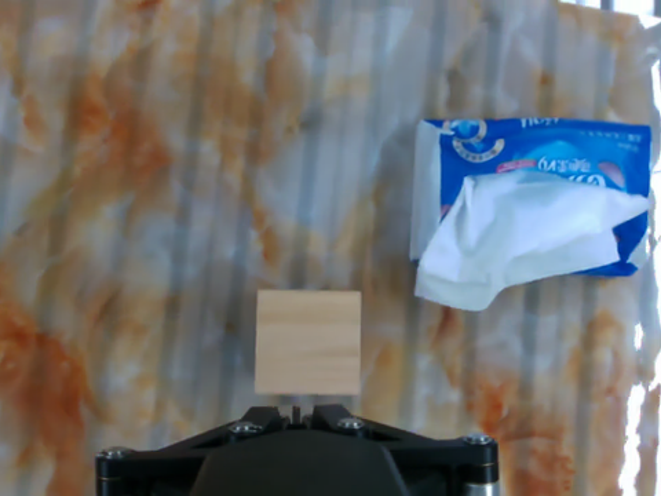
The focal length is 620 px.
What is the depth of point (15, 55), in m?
0.419
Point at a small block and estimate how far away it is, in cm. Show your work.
Position in the image: (306, 318)
Edge pixels: (257, 341), (360, 343)
Size in the image = √((360 − 257)² + (343 − 341)²) = 103 px
True size ≈ 6.0 cm
Depth = focal length × true size ÷ size in the image = 620 × 6.0 ÷ 103 = 36.1 cm
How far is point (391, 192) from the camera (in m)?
0.427
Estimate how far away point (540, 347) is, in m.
0.423
